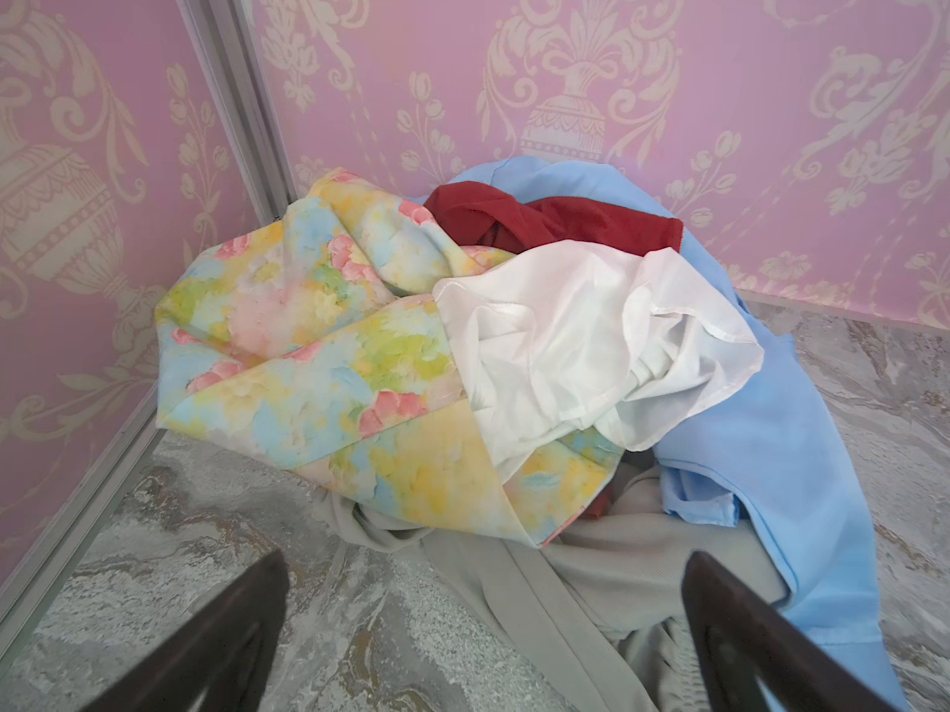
Question: Hey, in this wrist-cam shot, is the white cloth at (592,335) down or up from the dark red garment at (479,214)?
Answer: down

Question: Is the gripper opening of 3 in wide enough to fit around the white cloth at (592,335)? (yes/no)
Answer: no

Question: Regarding the picture, is the grey cloth at (584,602) down or up from the dark red garment at (479,214)?
Answer: down

